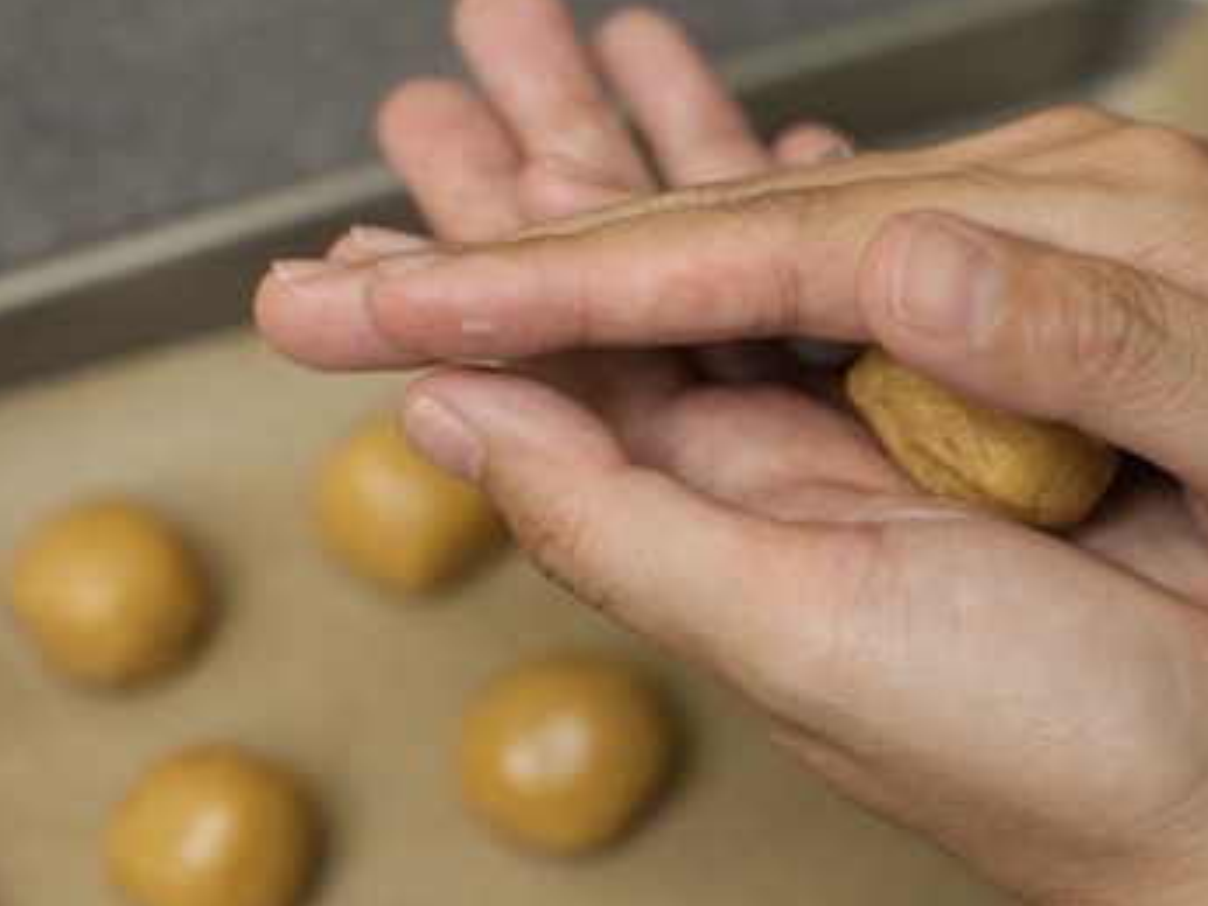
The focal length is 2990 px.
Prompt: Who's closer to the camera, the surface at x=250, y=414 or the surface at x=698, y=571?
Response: The surface at x=698, y=571 sits closer.

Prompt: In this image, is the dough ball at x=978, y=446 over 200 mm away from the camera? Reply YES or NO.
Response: YES

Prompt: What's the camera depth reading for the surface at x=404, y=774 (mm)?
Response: Roughly 491 mm.

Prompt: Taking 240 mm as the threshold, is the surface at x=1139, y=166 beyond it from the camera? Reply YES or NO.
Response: YES

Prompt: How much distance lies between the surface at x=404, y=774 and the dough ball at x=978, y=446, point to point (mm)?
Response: That's roughly 144 mm.

